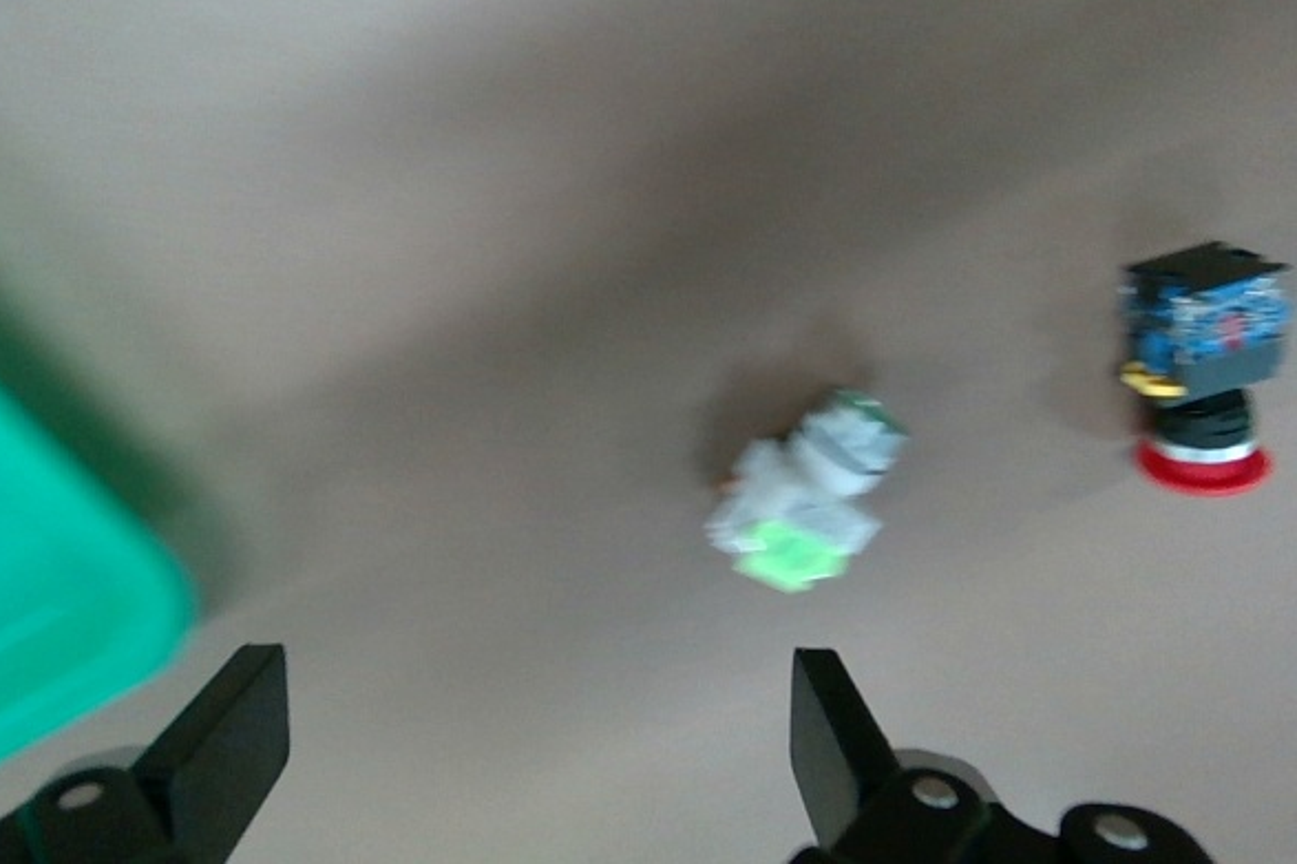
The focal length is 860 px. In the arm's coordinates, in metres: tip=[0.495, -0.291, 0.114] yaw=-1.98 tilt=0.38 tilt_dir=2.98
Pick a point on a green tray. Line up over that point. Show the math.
Green tray: pixel (38, 604)
Going straight down, the gripper lands at: (524, 375)
Offset right in the picture ~ -0.167 m
Offset up in the picture ~ -0.072 m
Picture right, in the arm's axes = (cos(yaw), sin(yaw)) = (cos(-1.98), sin(-1.98)) = (-0.398, -0.917)
Picture up, in the arm's axes = (-sin(yaw), cos(yaw)) = (0.917, -0.398)
Move = offset right * picture right + offset up * picture up = -0.167 * (-0.398, -0.917) + (-0.072) * (0.917, -0.398) = (0.000, 0.182) m
New position = tip + move = (0.495, -0.291) + (0.000, 0.182) = (0.495, -0.109) m
Distance to move = sqrt(0.000**2 + 0.182**2) = 0.182 m
Lined up already (within 0.02 m)? 0.182 >= 0.02, so no
